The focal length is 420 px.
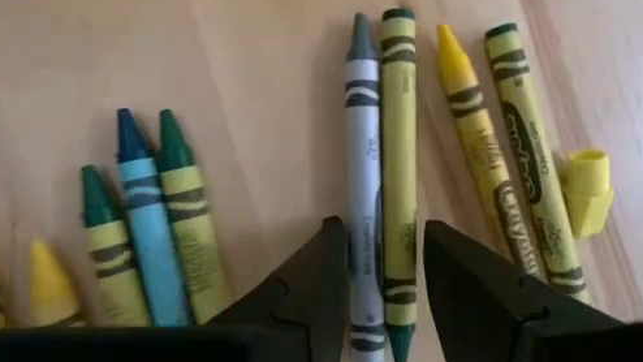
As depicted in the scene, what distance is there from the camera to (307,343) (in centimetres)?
5.5

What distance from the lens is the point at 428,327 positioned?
11.3cm

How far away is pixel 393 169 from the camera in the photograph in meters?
0.101

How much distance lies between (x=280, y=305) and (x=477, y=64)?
8.4cm

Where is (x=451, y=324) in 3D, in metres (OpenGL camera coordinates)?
(0.026, -0.029, -0.084)

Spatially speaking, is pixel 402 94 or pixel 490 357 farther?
pixel 402 94

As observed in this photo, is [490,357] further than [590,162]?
No

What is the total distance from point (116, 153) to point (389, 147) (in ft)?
0.216

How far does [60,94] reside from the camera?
0.104 m

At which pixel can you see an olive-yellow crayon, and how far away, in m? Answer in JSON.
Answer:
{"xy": [397, 179], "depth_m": 0.101}

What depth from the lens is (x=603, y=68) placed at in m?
0.115

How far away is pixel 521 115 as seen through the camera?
10.7 centimetres

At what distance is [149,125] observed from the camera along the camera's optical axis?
0.106 m

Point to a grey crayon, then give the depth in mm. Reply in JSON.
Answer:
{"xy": [362, 179], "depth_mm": 101}

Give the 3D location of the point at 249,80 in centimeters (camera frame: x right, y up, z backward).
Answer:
(-1.8, 2.5, -10.7)

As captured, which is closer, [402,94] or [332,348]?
[332,348]

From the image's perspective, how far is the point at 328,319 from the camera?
0.071 m

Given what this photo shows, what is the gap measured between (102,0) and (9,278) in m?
0.069

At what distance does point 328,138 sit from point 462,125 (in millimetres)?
35
